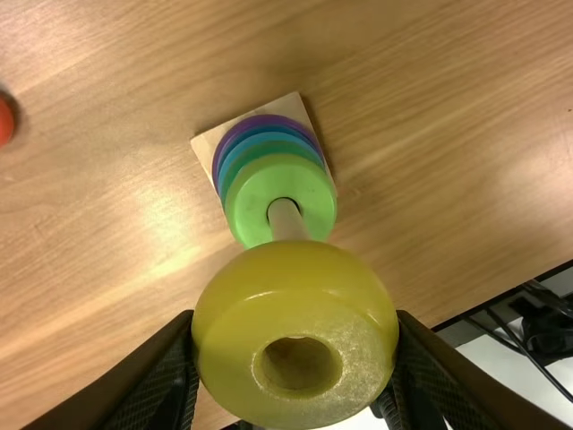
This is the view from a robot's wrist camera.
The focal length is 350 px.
Question: Would you say the spot at (137, 282) or the spot at (50, 148) is farther from the camera? Use a full sentence.
Answer: Comparing the spot at (50, 148) and the spot at (137, 282), the more distant object is the spot at (137, 282).

Question: camera to the spot at (82, 200) distance pls
A rough figure will do. Use a full sentence.
Answer: By my estimate, the spot at (82, 200) is 0.27 meters from the camera.

Question: Which is the more faraway one, the spot at (362, 120) or the spot at (559, 277)? Use a full sentence.
Answer: Of the two, the spot at (362, 120) and the spot at (559, 277), the farther is the spot at (559, 277).

Question: Which of the spot at (124, 16) and the spot at (128, 197) is at the front, depth-wise? Use a full sentence.
Answer: Of the spot at (124, 16) and the spot at (128, 197), the camera is closer to the spot at (124, 16).

Question: Give the 3D distance separating the spot at (82, 200) and the spot at (559, 277). A rough figure will do. Use a full sentence.
Answer: The spot at (82, 200) and the spot at (559, 277) sit about 0.45 meters from each other.

